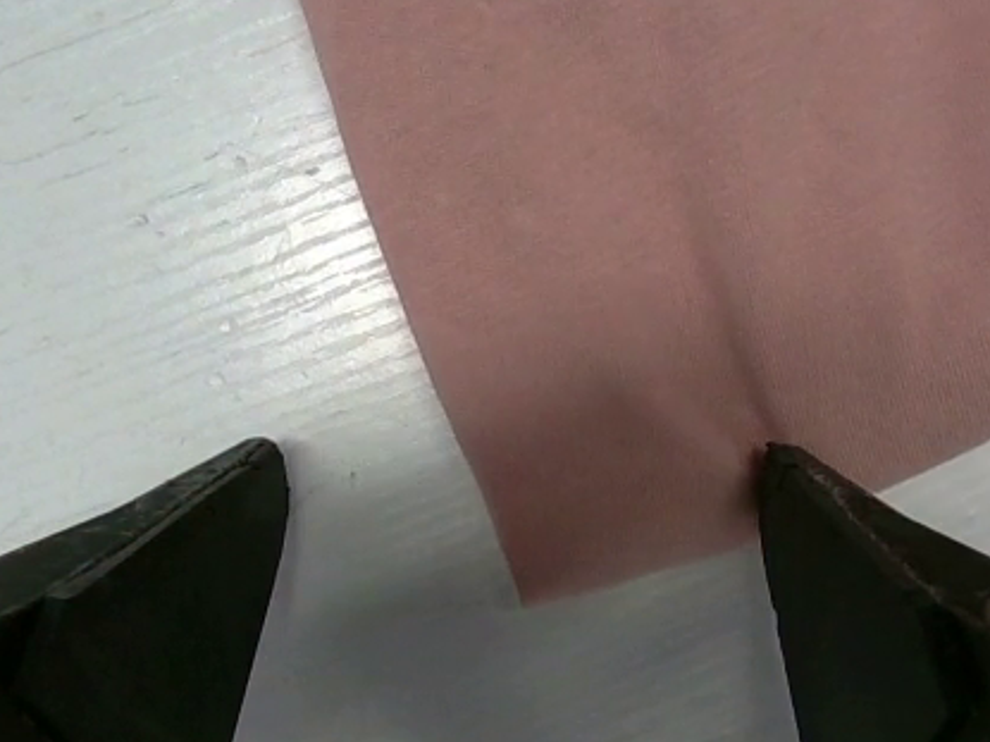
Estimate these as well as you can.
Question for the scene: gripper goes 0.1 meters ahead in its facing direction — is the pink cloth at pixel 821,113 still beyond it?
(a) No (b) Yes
a
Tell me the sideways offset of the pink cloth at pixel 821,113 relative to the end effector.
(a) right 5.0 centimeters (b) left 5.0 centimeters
a
